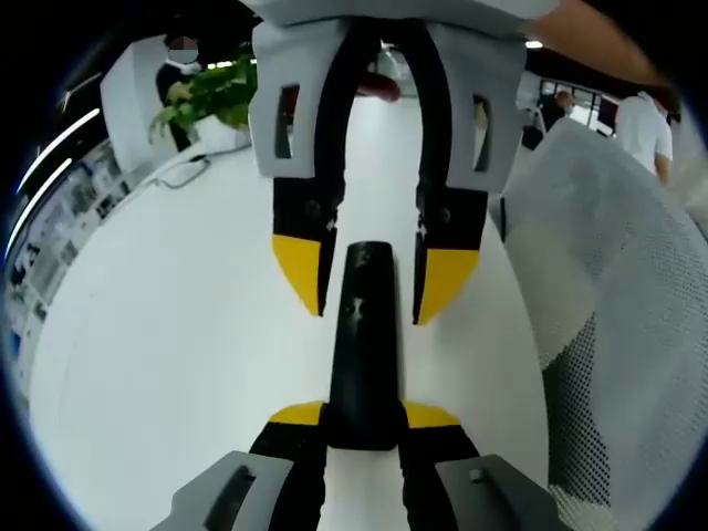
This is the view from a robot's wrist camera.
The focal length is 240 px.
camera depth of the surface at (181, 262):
20.7 centimetres
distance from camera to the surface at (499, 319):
15.3 centimetres
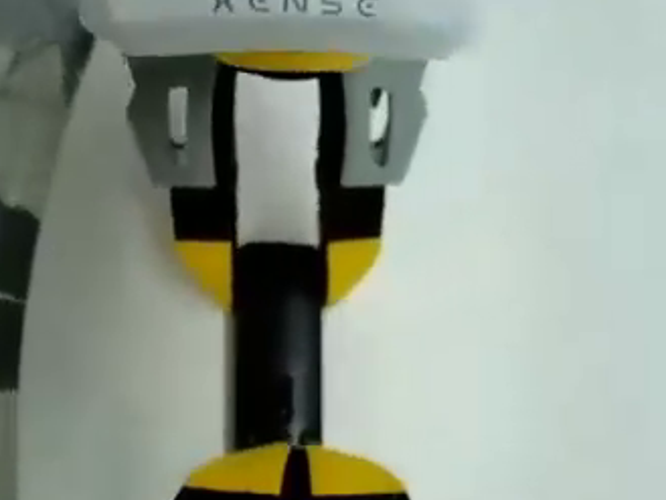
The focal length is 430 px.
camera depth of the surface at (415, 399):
19.5 centimetres
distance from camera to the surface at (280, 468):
8.9 centimetres
